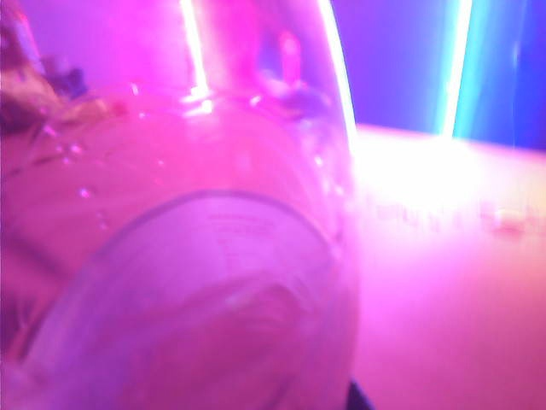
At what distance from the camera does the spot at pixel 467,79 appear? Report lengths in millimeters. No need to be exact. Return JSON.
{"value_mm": 1557}

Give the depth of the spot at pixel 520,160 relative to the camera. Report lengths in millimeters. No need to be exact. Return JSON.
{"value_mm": 490}

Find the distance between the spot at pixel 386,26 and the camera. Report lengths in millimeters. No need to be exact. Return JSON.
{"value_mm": 1674}

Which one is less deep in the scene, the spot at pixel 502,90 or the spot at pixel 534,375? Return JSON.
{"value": "spot at pixel 534,375"}

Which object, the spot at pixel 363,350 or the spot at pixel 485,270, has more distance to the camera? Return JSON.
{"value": "spot at pixel 485,270"}

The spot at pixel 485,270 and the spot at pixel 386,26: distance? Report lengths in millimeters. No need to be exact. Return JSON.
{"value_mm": 1606}

